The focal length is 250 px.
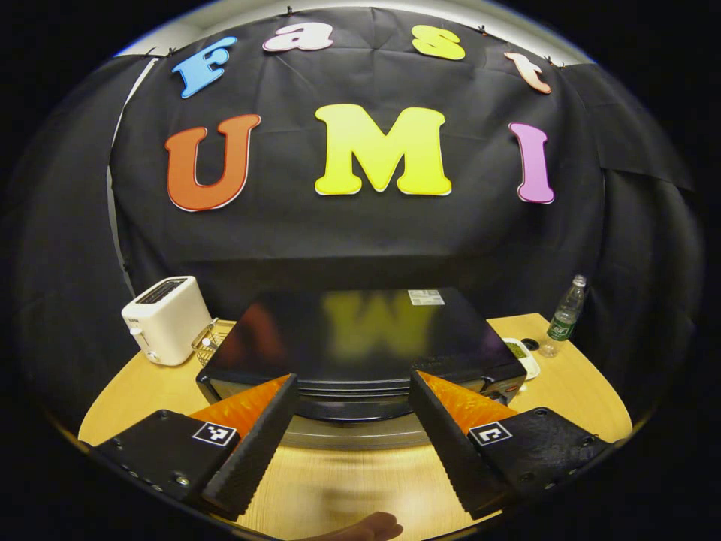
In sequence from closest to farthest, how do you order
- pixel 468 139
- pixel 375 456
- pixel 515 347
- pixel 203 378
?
pixel 203 378 < pixel 375 456 < pixel 515 347 < pixel 468 139

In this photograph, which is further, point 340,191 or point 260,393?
point 340,191

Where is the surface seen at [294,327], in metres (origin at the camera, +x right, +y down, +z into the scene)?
(-0.074, 0.073, 0.255)

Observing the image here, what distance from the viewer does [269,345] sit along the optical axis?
22.3 centimetres

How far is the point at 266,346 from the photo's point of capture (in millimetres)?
220

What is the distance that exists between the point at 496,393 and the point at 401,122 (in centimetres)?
62.3

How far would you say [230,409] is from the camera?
0.275 feet

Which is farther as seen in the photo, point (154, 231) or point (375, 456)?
point (154, 231)

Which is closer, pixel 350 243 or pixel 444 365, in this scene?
pixel 444 365

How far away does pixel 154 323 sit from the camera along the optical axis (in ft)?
1.009

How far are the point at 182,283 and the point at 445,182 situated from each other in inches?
26.14

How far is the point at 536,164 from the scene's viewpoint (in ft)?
1.560

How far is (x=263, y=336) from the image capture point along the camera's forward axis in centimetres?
23.8

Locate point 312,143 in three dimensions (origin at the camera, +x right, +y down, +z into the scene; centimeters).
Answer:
(-11.1, -33.8, 48.4)

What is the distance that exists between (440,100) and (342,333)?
0.676 m

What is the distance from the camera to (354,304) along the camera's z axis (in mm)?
308

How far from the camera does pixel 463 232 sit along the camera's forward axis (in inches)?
21.41

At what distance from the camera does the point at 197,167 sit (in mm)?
469

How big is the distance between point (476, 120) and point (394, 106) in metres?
0.227

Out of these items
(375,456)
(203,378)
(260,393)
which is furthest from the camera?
(375,456)

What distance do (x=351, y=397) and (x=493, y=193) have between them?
0.595 m

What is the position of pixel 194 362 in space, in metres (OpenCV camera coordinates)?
(-0.354, 0.221, 0.385)

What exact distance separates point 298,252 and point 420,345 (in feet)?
1.303
